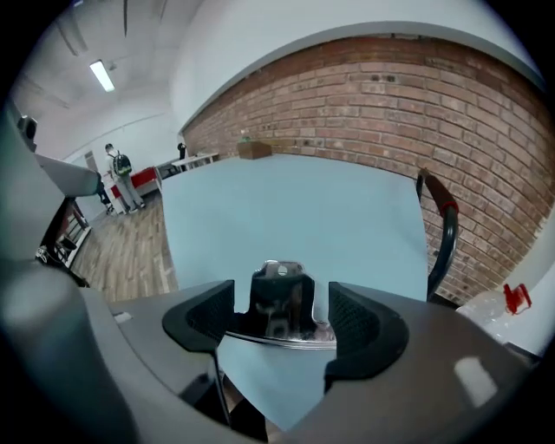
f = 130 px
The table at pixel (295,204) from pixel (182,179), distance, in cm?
68.8 centimetres
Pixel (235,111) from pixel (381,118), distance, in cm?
122.1 centimetres
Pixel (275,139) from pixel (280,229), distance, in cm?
90.0 centimetres
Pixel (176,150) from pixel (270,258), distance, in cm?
470.5 centimetres
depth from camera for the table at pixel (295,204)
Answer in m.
0.283 metres
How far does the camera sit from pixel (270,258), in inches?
6.6 inches
